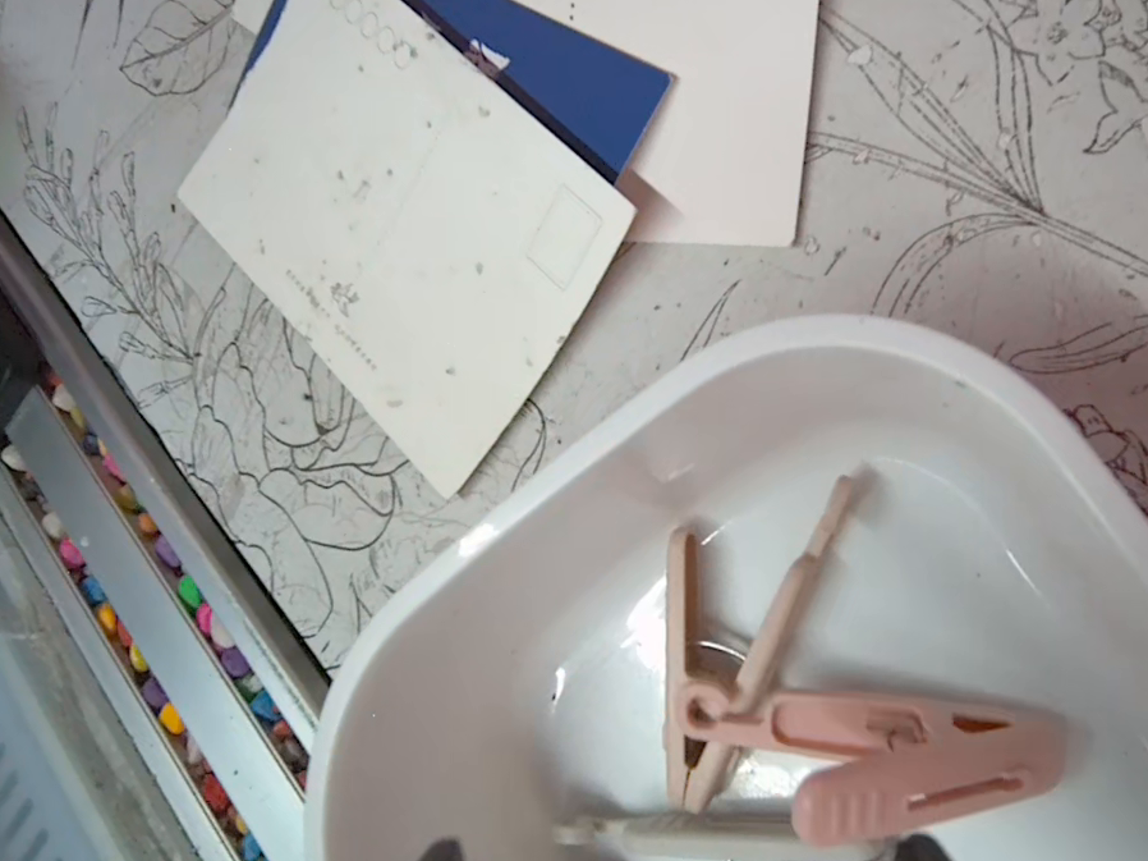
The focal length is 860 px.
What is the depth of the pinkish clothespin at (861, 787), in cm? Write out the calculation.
Real span ≈ 3.0 cm
Edge pixels: (858, 840), (869, 694)
Span in pixels = sqrt((869 - 858)^2 + (840 - 694)^2) = 146 px
Distance from the camera = focal length * real span / span in pixels = 860 * 3.0 / 146 = 17.7 cm
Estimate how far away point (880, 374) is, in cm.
16.0
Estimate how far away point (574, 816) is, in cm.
21.6
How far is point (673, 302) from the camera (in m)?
0.230
